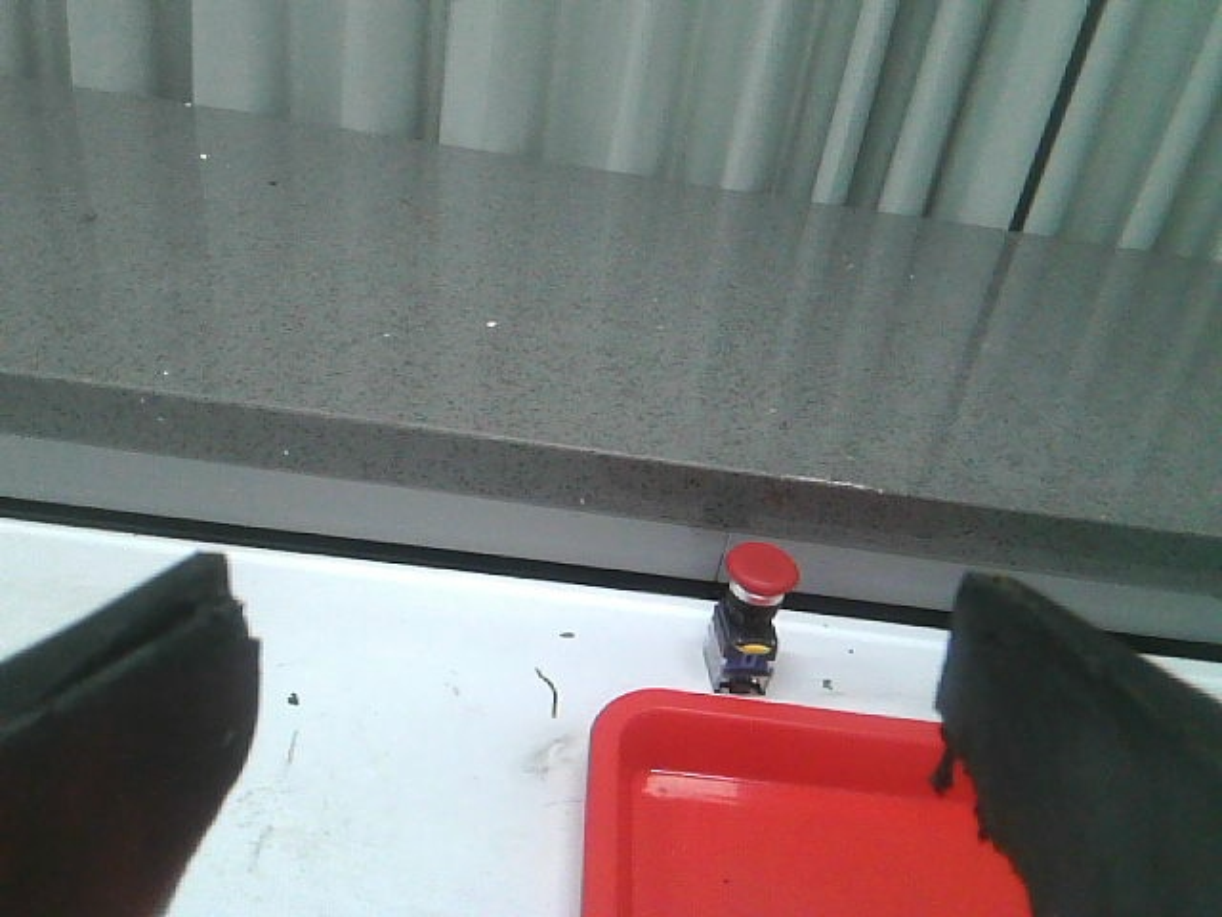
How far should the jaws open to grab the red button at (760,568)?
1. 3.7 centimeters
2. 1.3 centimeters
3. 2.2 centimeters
1. 3.7 centimeters

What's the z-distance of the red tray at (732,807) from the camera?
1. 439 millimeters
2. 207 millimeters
1. 439 millimeters

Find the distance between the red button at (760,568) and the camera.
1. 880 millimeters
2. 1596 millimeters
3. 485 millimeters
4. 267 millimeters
3. 485 millimeters

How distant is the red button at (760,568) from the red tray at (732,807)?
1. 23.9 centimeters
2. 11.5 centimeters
2. 11.5 centimeters

